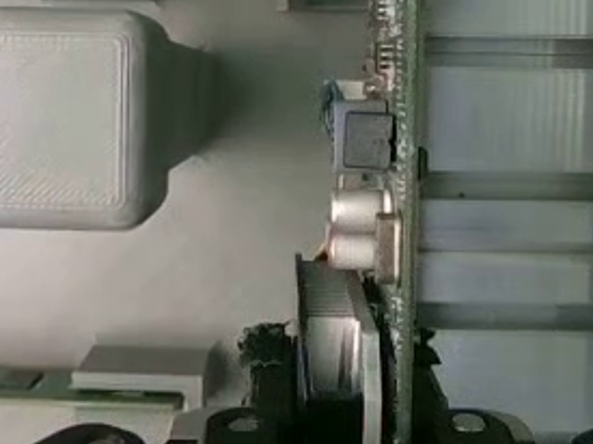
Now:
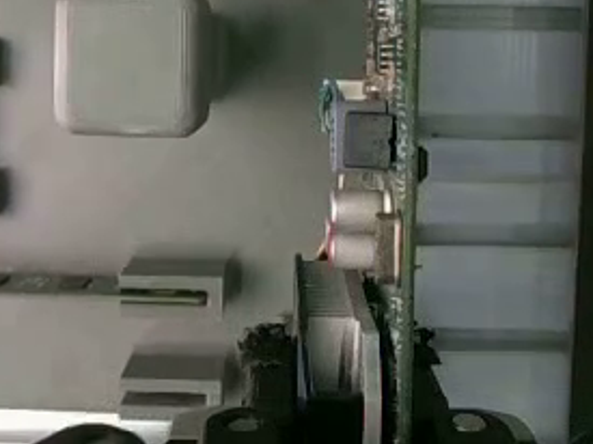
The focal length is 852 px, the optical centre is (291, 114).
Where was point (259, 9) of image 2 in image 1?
[249, 43]
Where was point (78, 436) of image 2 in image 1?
on the gripper
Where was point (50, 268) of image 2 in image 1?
out of view
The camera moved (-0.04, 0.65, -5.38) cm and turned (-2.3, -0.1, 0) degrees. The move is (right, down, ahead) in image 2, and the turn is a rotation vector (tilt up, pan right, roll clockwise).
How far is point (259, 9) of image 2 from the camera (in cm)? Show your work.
Same point in image 1: (249, 43)
Lens distortion: small
With the camera's turn undone = (249, 43) rotated by (2.3, 0.1, 0) degrees = (250, 8)
Parallax in x = 250 - 259 = -9 px, too small to triangulate
Estimated depth ≈ 30.1 cm
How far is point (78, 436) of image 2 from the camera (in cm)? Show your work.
Same point in image 1: it moves with the camera, so can't triangulate
Estimated depth ≈ 10.3 cm
